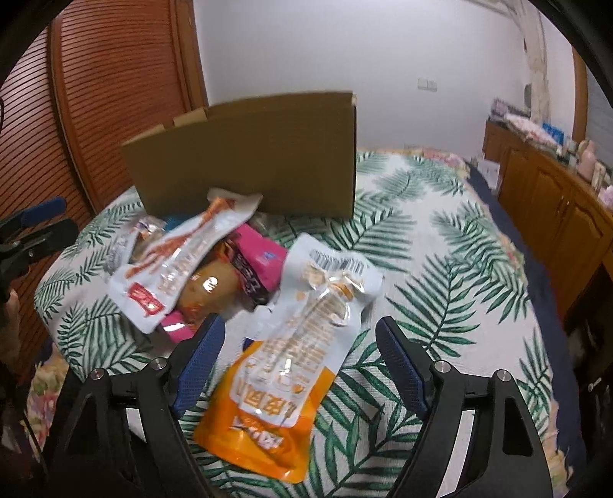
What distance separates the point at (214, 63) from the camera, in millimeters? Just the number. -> 1542
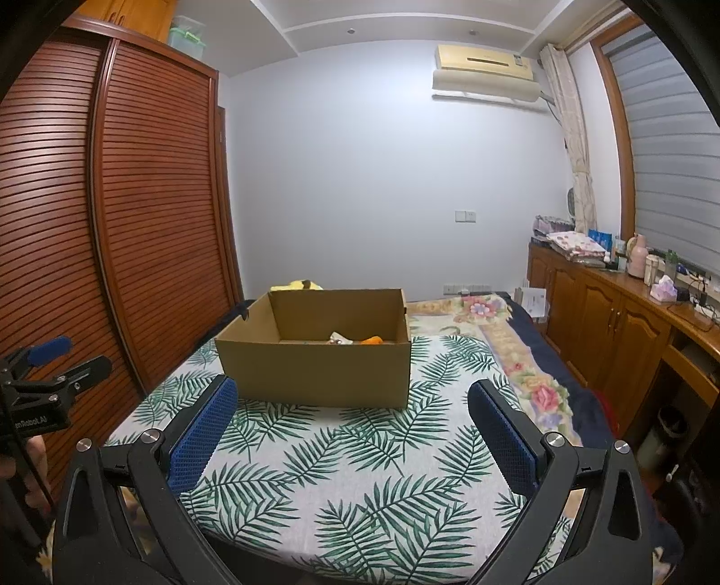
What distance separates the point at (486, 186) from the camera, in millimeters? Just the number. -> 1912
